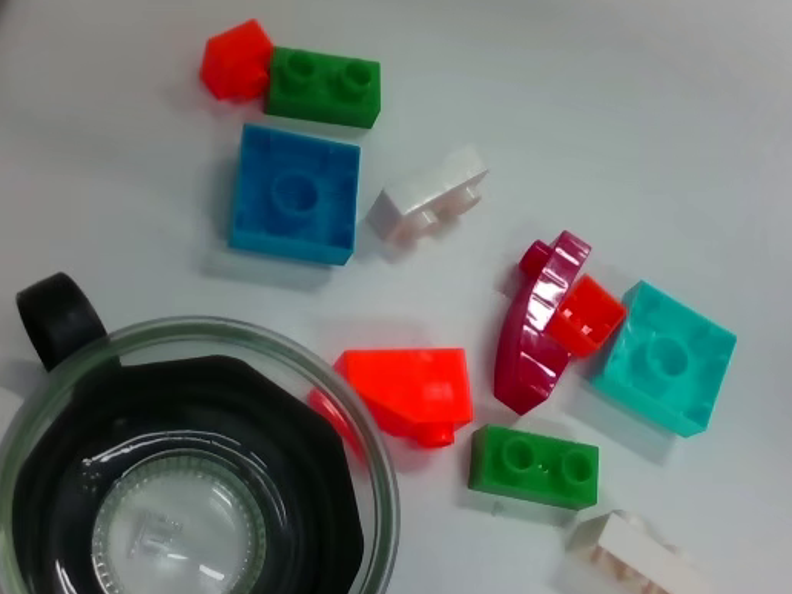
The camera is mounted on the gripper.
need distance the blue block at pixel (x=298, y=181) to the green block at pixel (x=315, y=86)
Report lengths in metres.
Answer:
0.030 m
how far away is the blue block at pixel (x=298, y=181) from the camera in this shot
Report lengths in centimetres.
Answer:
24.6 cm
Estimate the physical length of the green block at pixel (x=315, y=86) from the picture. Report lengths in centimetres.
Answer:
3.0 cm
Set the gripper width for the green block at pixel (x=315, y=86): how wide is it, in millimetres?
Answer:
17 mm
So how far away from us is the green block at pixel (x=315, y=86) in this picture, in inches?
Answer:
10.1 in
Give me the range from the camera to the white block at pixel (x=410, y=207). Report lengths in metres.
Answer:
0.246 m
